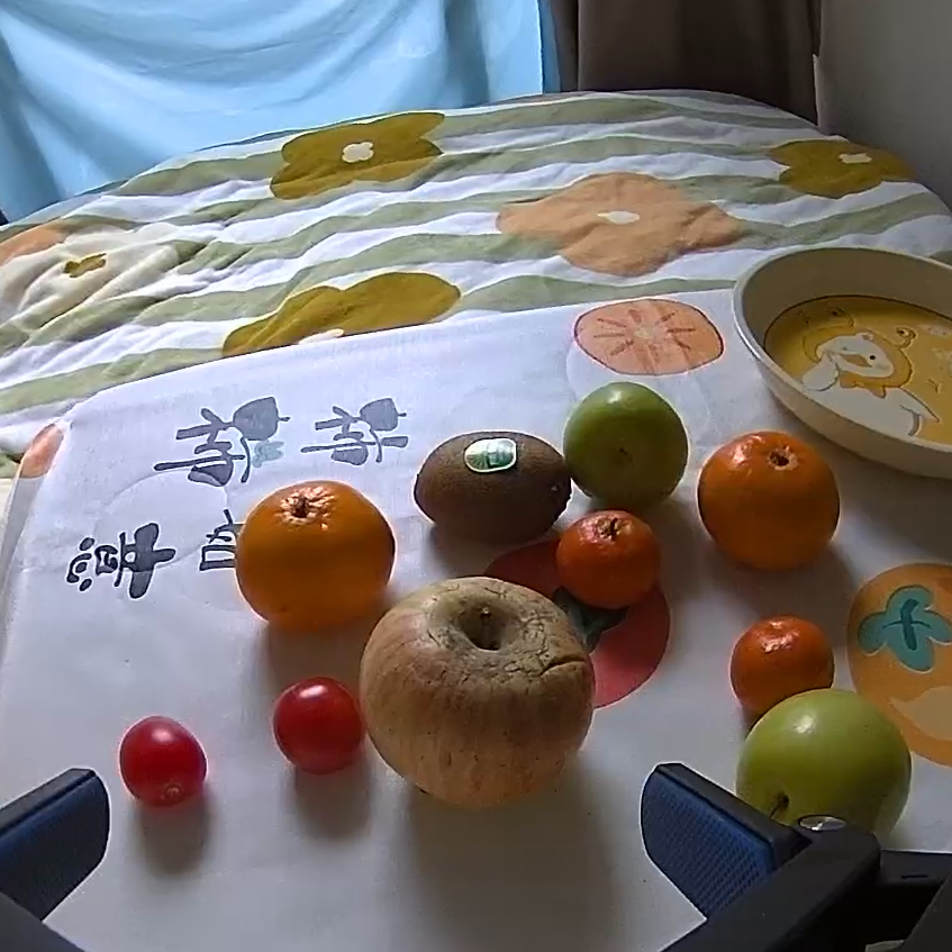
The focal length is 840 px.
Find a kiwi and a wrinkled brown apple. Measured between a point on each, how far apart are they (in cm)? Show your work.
Kiwi: pixel (492, 482), depth ~ 32.8 cm
Wrinkled brown apple: pixel (474, 676), depth ~ 23.3 cm
Offset across the image ~ 6.8 cm
Depth offset = 32.8 - 23.3 = 9.5 cm
Distance = sqrt(offset across the image**2 + depth offset**2) = sqrt(6.8**2 + 9.5**2) = 11.7 cm
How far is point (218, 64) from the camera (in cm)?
140.9
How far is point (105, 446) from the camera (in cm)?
45.2
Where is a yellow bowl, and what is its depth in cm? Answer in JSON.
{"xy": [861, 391], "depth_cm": 36.9}
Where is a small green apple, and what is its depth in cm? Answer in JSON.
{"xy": [824, 751], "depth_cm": 21.2}
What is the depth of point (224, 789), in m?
0.294
